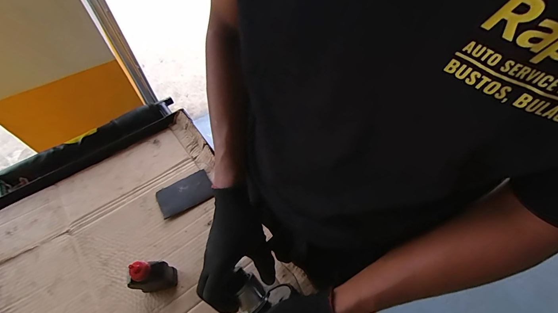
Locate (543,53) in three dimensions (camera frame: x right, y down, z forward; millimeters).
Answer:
(144, -56, 147)

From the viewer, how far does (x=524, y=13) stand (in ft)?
0.459

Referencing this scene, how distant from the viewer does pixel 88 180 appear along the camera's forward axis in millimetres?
588

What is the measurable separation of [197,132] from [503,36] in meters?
0.586

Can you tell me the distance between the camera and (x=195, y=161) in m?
0.617

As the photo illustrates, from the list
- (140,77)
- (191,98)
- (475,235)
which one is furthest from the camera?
(191,98)

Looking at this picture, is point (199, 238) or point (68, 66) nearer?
point (199, 238)

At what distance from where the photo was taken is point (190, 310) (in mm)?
467

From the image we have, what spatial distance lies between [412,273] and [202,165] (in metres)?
0.456

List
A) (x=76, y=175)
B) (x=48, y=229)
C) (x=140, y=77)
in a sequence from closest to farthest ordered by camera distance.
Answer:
(x=48, y=229) < (x=76, y=175) < (x=140, y=77)

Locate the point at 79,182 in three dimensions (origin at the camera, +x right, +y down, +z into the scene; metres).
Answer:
(-0.431, 0.057, 0.585)

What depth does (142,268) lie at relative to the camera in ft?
1.284

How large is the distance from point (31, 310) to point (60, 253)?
0.093 m

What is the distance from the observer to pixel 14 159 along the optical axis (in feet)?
5.103

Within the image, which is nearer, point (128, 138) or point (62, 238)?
point (62, 238)

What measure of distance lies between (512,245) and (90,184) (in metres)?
0.715

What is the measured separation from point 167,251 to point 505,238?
51.4 cm

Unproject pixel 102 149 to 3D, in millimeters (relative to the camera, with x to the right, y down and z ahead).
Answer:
(-399, -15, 613)

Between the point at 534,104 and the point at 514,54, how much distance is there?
3.8 cm

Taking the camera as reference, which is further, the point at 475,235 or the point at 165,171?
the point at 165,171

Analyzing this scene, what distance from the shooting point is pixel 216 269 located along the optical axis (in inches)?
14.74

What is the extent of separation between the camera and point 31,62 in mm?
963

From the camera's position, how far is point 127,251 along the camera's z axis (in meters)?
0.508
